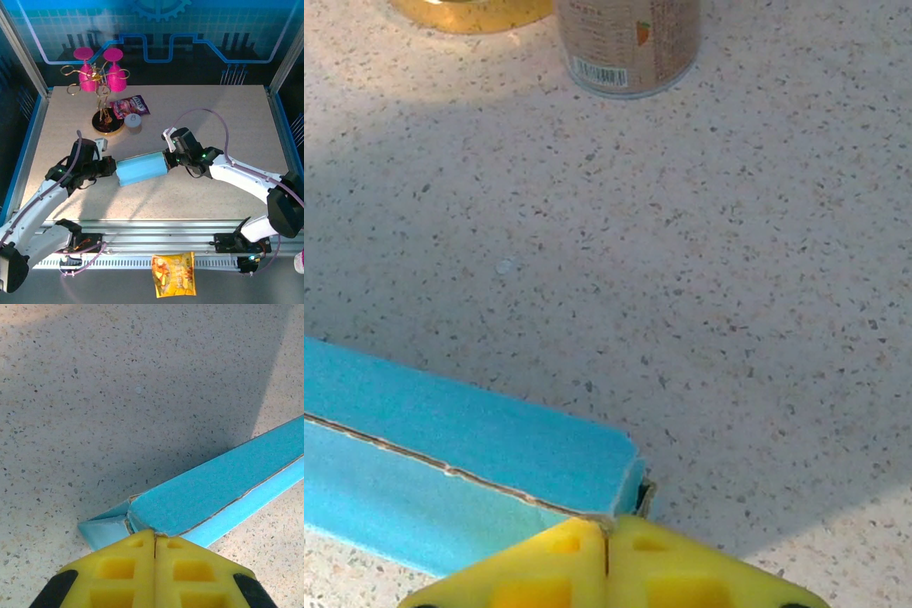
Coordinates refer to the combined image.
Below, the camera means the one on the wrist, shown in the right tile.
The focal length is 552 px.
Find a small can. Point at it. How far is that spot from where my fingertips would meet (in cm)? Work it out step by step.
Where the fingertips would meet: at (607, 546), depth ≈ 9.3 cm
Small can: at (632, 42), depth ≈ 25.1 cm
Forward = object depth - fingertip depth = 25.1 - 9.3 = 15.8 cm
Right of the fingertips ≈ 1.4 cm
Down from the fingertips ≈ -17.3 cm
Distance = √(forward² + right² + down²) = √(15.8² + 1.4² + (-17.3)²) = 23.5 cm
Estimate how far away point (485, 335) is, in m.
0.25
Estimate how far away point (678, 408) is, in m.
0.23
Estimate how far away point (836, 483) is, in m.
0.21
